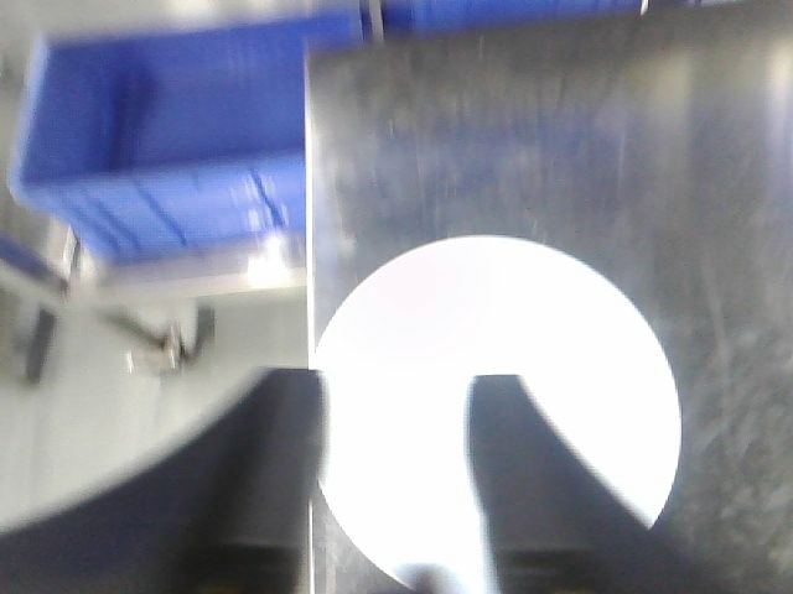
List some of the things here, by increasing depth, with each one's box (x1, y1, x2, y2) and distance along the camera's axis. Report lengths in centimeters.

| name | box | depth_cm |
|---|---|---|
| white round plate | [312, 236, 680, 593] | 33.2 |
| blue plastic crate | [10, 11, 363, 261] | 94.1 |

